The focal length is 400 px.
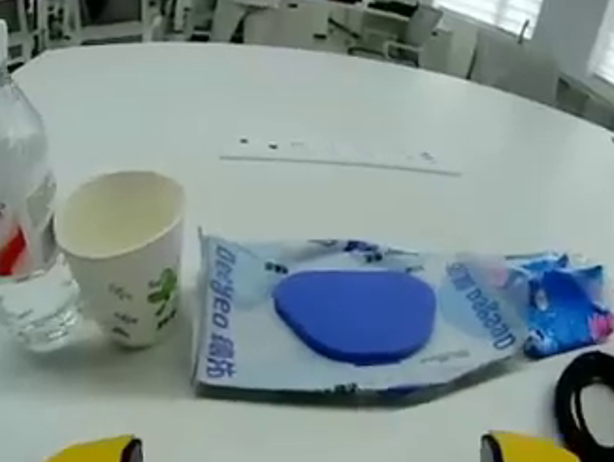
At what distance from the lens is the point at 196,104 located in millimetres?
520

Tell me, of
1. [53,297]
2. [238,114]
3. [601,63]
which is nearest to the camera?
[53,297]

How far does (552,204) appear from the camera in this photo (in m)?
0.47

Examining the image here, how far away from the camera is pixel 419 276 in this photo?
28.5 centimetres

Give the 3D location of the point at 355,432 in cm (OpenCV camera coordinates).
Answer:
(2.6, 10.7, 19.3)

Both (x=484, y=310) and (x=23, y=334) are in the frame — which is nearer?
(x=23, y=334)

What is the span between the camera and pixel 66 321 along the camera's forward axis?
198 mm

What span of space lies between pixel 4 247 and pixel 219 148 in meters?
0.30

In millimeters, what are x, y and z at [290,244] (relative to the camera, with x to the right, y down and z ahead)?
(-11, 9, 286)

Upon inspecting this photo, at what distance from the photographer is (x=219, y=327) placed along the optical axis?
8.51 inches

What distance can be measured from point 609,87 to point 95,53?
109.58 inches

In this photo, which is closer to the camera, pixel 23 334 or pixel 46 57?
pixel 23 334

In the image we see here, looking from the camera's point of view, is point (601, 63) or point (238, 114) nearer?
point (238, 114)

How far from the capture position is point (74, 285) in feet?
0.65

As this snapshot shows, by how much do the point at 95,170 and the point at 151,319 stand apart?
0.23m

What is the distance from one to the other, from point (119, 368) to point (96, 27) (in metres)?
2.24

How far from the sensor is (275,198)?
358 millimetres

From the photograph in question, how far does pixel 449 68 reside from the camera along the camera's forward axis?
292.6 cm

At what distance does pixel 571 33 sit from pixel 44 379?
330.0 cm

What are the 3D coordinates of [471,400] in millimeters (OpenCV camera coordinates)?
(104, 104, 218)

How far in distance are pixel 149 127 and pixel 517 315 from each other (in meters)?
0.43

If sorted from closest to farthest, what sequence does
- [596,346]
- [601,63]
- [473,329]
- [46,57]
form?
1. [473,329]
2. [596,346]
3. [46,57]
4. [601,63]

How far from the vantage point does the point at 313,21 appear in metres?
2.87
